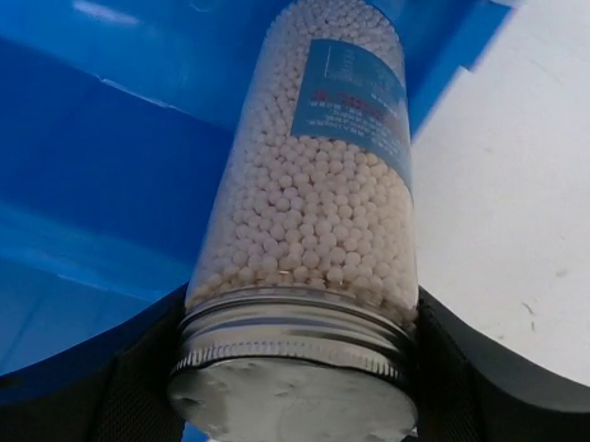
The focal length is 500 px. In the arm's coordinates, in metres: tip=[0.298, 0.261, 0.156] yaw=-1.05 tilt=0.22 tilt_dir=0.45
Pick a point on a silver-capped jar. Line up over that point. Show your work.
Silver-capped jar: pixel (319, 178)
Where the gripper would land: (304, 292)
Error right in the image ≈ 0.004 m
Error up in the image ≈ 0.039 m
Image right, in the arm's axes = (cos(yaw), sin(yaw)) = (cos(-1.05), sin(-1.05)) = (0.498, -0.867)
Image up, in the arm's axes = (-sin(yaw), cos(yaw)) = (0.867, 0.498)
Move = error right * image right + error up * image up = 0.004 * (0.498, -0.867) + 0.039 * (0.867, 0.498) = (0.036, 0.016) m
Goal = tip + move = (0.298, 0.261) + (0.036, 0.016) = (0.334, 0.277) m
Distance to move = sqrt(0.036^2 + 0.016^2) = 0.039 m
Lined up already (within 0.02 m)? 0.039 >= 0.02, so no
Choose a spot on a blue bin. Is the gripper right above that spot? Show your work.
Blue bin: pixel (32, 178)
Where the gripper would land: (304, 292)
Error right in the image ≈ -0.104 m
Error up in the image ≈ 0.007 m
Image right, in the arm's axes = (cos(yaw), sin(yaw)) = (cos(-1.05), sin(-1.05)) = (0.498, -0.867)
Image up, in the arm's axes = (-sin(yaw), cos(yaw)) = (0.867, 0.498)
Move = error right * image right + error up * image up = -0.104 * (0.498, -0.867) + 0.007 * (0.867, 0.498) = (-0.046, 0.094) m
Goal = tip + move = (0.298, 0.261) + (-0.046, 0.094) = (0.252, 0.355) m
Distance to move = sqrt((-0.046)^2 + 0.094^2) = 0.105 m
Lined up (within 0.02 m)? 0.105 >= 0.02, so no
